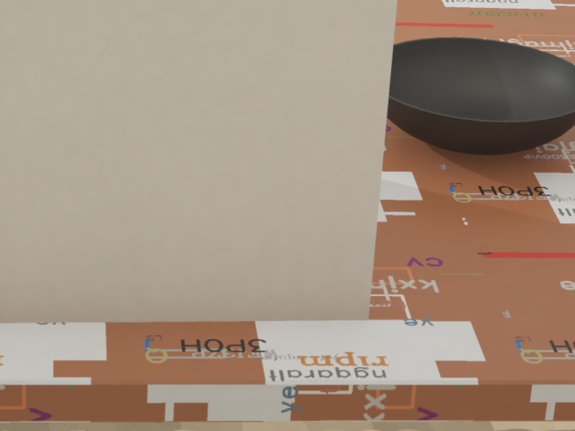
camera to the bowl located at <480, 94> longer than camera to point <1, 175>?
Yes.

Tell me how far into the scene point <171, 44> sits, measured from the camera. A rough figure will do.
Judging by eye, point <171, 44> is 1132 millimeters from the camera.

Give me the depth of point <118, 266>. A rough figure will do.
The photo places point <118, 266> at a depth of 1193 millimeters.

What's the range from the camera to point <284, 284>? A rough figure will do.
The distance from the camera to point <284, 284> is 1214 millimeters.

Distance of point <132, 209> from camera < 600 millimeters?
No.

